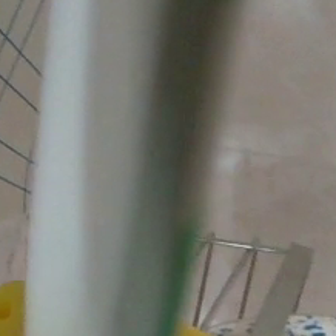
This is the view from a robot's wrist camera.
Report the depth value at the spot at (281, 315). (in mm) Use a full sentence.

The image puts the spot at (281, 315) at a depth of 324 mm.

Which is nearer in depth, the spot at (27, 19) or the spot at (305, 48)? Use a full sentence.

When the spot at (27, 19) and the spot at (305, 48) are compared by distance to the camera, the closer is the spot at (27, 19).

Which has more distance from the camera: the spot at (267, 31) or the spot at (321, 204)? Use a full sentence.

Depth comparison of the spot at (321, 204) and the spot at (267, 31): the farther is the spot at (321, 204).

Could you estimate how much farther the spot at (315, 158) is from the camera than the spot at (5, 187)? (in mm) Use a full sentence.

The depth gap between the spot at (5, 187) and the farther spot at (315, 158) is 258 mm.

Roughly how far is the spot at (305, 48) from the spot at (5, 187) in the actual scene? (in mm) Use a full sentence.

The Euclidean distance from the spot at (305, 48) to the spot at (5, 187) measures 267 mm.

